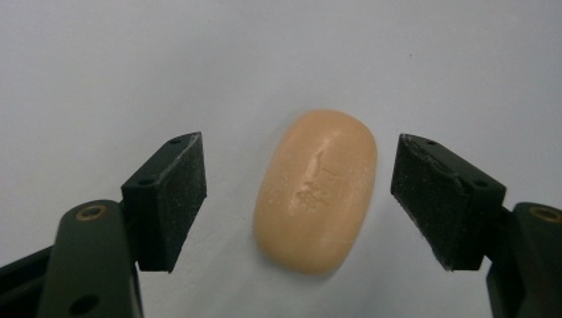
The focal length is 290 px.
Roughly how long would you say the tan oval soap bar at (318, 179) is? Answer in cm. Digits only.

9.0

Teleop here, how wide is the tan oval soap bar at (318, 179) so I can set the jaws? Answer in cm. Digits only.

5.7

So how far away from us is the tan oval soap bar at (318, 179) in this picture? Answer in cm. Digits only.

15.2

